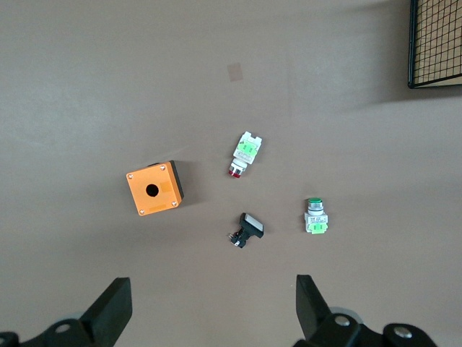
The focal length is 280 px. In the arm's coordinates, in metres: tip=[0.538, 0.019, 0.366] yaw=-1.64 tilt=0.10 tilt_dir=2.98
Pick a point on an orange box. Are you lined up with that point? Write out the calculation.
Orange box: pixel (154, 184)
Where the gripper would land: (229, 173)
Offset right in the picture: about -0.125 m
Offset up in the picture: about -0.005 m
Picture right, in the arm's axes = (cos(yaw), sin(yaw)) = (cos(-1.64), sin(-1.64)) = (-0.069, -0.998)
Picture up, in the arm's axes = (-sin(yaw), cos(yaw)) = (0.998, -0.069)
Move = offset right * picture right + offset up * picture up = -0.125 * (-0.069, -0.998) + (-0.005) * (0.998, -0.069) = (0.004, 0.125) m
Target = tip + move = (0.538, 0.019) + (0.004, 0.125) = (0.542, 0.144) m
Length of the move = sqrt(0.004^2 + 0.125^2) = 0.125 m
Lined up (within 0.02 m)? 0.125 >= 0.02, so no
